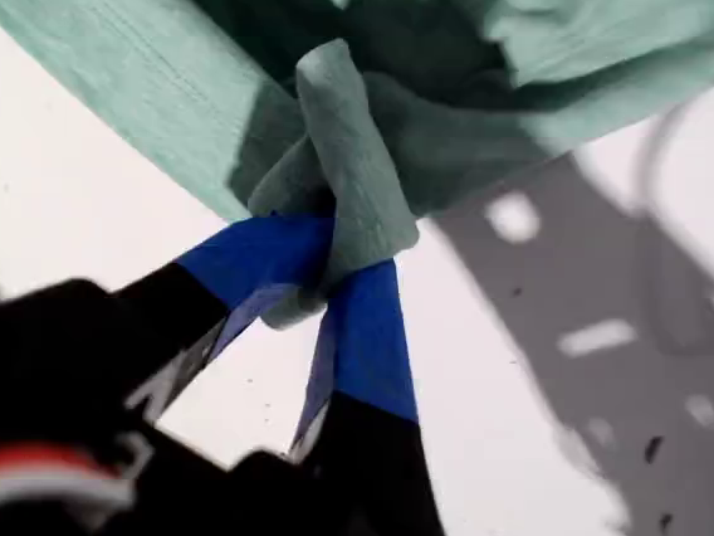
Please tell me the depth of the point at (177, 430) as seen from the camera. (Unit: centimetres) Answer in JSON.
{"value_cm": 35.1}

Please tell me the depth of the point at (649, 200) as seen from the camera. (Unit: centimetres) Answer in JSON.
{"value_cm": 16.9}

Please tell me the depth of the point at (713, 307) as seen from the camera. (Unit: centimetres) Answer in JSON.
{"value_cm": 17.4}

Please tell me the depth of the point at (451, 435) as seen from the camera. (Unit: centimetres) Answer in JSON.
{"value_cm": 24.7}

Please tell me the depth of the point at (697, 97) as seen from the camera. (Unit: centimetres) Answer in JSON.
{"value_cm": 15.2}

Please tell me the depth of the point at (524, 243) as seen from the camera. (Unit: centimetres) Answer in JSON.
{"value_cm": 19.3}

